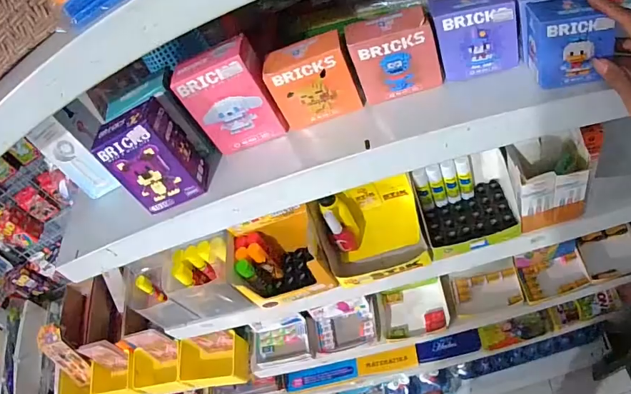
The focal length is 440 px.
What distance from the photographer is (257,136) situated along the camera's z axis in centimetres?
47.4

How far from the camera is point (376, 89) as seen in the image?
0.43m

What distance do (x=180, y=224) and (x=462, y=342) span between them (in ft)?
2.51

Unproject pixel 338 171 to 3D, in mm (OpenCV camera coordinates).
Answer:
(22, -25, 430)

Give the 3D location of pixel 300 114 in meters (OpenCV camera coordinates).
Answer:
(-0.017, -0.086, 0.454)

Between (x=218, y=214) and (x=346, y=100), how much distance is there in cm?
18.2

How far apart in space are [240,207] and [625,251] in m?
0.76

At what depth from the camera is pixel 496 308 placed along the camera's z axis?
786 millimetres

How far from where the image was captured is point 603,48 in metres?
0.33

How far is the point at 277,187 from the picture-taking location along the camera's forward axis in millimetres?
448

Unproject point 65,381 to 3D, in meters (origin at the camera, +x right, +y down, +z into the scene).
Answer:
(-0.779, 0.504, 1.078)

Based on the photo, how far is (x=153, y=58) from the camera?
1.680 feet

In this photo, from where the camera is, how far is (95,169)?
1.744ft

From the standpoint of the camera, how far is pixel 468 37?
15.14 inches

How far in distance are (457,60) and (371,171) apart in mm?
140

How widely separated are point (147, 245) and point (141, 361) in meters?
0.70

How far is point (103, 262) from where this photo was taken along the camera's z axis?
51.2 cm

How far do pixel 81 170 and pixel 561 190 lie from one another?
0.62m
